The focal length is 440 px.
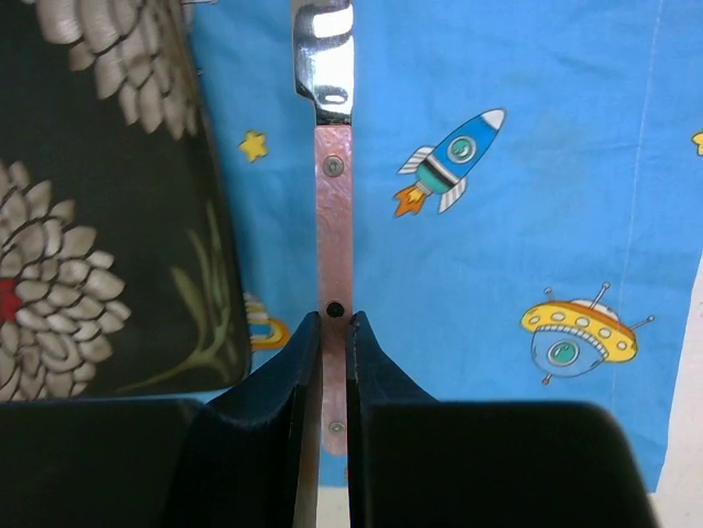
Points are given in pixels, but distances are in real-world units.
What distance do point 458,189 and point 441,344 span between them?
0.243 ft

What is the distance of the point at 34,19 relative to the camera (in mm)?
174

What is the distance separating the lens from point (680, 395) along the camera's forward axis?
207mm

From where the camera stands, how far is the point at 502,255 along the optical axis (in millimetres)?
194

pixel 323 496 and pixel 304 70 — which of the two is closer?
pixel 304 70

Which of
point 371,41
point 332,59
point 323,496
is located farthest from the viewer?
point 323,496

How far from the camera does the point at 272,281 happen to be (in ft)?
0.677

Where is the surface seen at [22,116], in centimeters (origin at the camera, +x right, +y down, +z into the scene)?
(-14.5, -6.6, 18.8)

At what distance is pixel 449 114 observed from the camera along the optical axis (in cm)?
17.8

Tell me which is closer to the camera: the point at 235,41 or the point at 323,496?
the point at 235,41

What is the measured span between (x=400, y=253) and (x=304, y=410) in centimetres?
11.7

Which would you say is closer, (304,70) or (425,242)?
(304,70)

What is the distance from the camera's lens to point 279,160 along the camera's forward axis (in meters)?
0.189

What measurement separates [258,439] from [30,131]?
0.206 meters

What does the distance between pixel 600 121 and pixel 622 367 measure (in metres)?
0.115

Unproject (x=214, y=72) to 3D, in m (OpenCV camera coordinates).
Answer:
(-0.058, -0.081, 0.180)

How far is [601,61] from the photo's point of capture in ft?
0.551

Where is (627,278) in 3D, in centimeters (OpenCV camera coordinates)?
(12.3, 0.5, 19.2)

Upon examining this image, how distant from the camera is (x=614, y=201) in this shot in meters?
0.183

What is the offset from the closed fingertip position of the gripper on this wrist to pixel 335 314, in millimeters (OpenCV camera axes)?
(-1, -4, -4)

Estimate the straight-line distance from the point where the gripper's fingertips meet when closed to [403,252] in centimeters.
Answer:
6.1

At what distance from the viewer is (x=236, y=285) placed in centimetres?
18.3

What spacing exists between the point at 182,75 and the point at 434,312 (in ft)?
0.475

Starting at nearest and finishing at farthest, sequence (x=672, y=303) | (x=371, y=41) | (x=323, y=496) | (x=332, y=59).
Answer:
(x=332, y=59), (x=371, y=41), (x=672, y=303), (x=323, y=496)

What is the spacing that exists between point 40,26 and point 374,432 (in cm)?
21.8

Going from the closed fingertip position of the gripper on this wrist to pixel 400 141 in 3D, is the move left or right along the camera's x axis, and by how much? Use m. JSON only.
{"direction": "right", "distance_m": 0.025}

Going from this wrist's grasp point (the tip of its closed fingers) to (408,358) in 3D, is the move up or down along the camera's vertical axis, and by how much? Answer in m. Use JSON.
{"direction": "down", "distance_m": 0.025}
